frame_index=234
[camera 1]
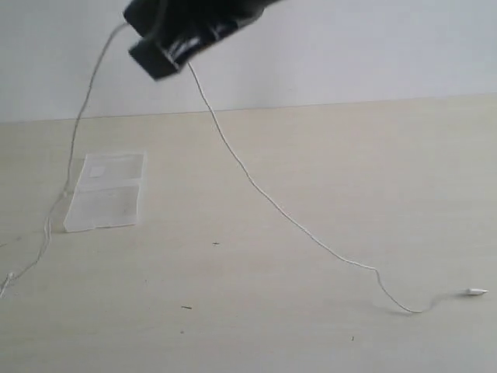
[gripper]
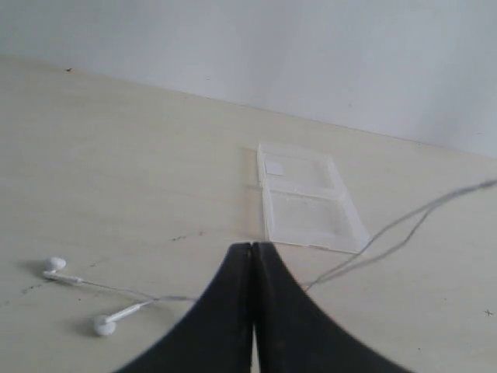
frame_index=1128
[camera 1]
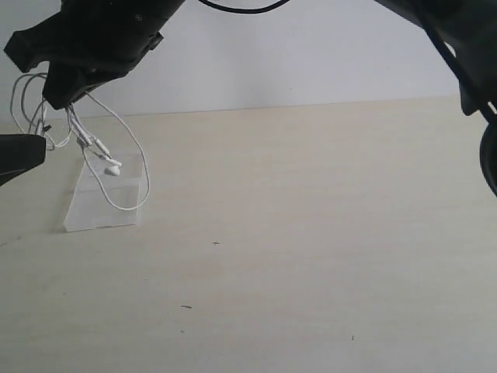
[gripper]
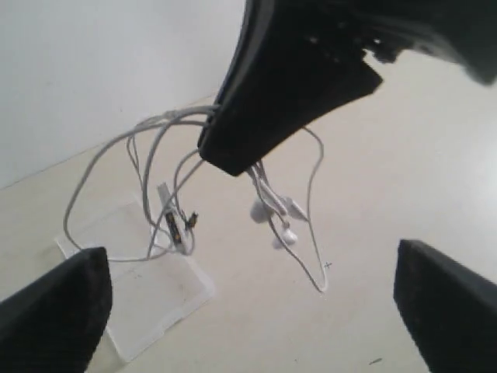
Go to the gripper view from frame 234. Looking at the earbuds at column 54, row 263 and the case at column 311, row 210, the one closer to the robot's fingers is the earbuds.
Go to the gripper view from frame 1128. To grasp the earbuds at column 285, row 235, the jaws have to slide right.
